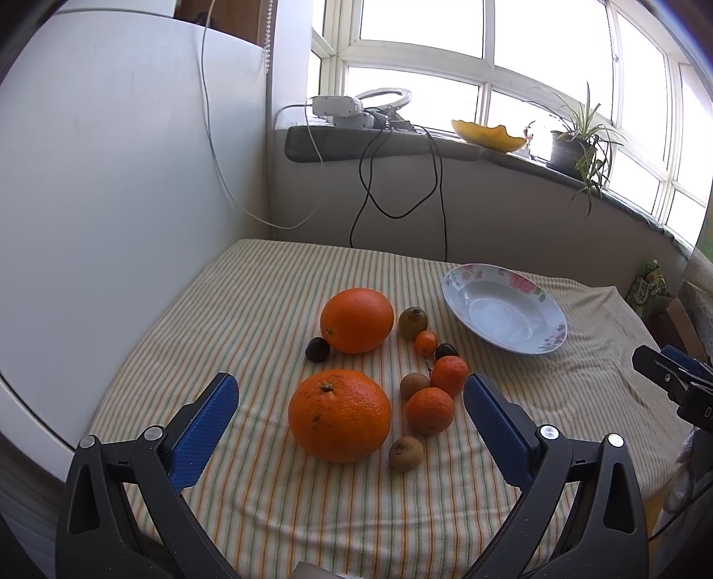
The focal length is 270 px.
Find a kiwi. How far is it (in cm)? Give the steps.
Pixel: (412, 320)
Endpoints: (413, 307), (413, 340)
Apparent size = 340 − 307 = 33 px
Real size ≈ 3.6 cm
Distance = focal length × real size / apparent size = 270 × 3.6 / 33 = 29.5 cm
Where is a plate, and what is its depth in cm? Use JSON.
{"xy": [498, 304], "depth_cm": 34.1}
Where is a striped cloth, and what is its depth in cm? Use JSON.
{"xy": [273, 507], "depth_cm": 14.4}
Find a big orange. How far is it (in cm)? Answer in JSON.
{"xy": [340, 411], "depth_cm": 16.4}
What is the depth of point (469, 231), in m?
0.59
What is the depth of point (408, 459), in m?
0.17
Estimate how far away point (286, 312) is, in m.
0.32
